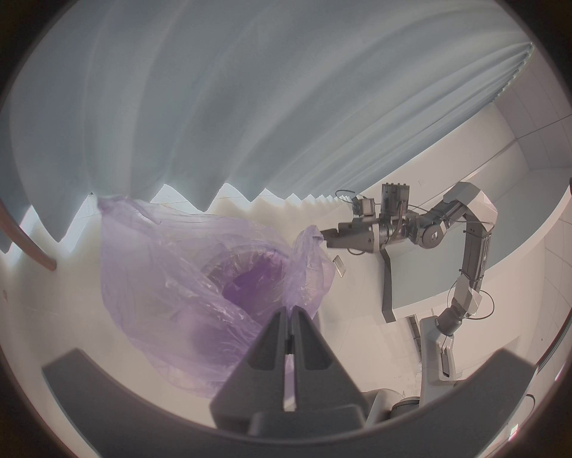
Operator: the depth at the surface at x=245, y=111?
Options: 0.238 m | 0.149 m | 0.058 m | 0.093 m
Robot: 0.238 m
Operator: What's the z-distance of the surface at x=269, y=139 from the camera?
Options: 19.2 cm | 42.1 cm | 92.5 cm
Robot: 42.1 cm
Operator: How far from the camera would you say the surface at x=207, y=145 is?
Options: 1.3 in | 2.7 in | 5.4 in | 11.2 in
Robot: 11.2 in
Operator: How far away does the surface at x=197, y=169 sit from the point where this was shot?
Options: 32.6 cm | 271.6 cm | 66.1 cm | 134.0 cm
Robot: 32.6 cm
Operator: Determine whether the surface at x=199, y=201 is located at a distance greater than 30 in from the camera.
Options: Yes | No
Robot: No
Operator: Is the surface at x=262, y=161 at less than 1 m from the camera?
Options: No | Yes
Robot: Yes
